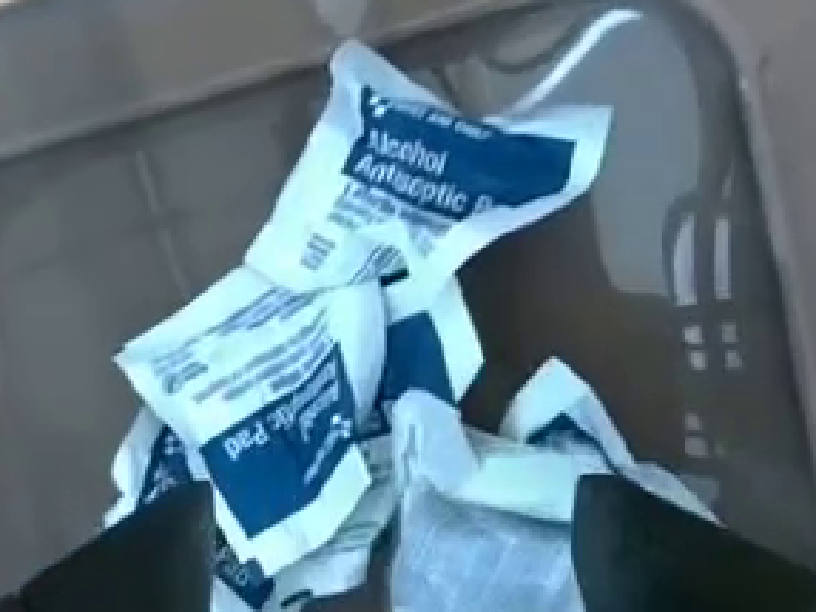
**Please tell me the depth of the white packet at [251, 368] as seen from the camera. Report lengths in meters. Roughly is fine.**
Around 0.16m

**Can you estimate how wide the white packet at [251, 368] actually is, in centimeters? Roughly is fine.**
Around 4cm

